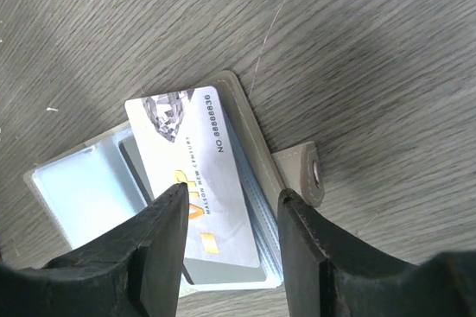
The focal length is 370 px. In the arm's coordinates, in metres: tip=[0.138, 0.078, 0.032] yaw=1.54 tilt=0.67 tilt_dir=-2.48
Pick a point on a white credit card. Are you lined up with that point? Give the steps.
White credit card: at (175, 118)
Going straight down, the gripper lands at: (248, 181)
Error right in the picture ~ -0.033 m
Error up in the picture ~ 0.024 m
Picture right, in the arm's axes = (cos(yaw), sin(yaw)) = (cos(1.54), sin(1.54)) = (0.031, 1.000)
Picture up, in the arm's axes = (-sin(yaw), cos(yaw)) = (-1.000, 0.031)
Move = error right * picture right + error up * picture up = -0.033 * (0.031, 1.000) + 0.024 * (-1.000, 0.031) = (-0.025, -0.032) m
Target = tip + move = (0.138, 0.078) + (-0.025, -0.032) = (0.113, 0.046) m
Distance to move = sqrt((-0.025)**2 + (-0.032)**2) = 0.041 m
Lined up (within 0.02 m)? 0.041 >= 0.02, so no
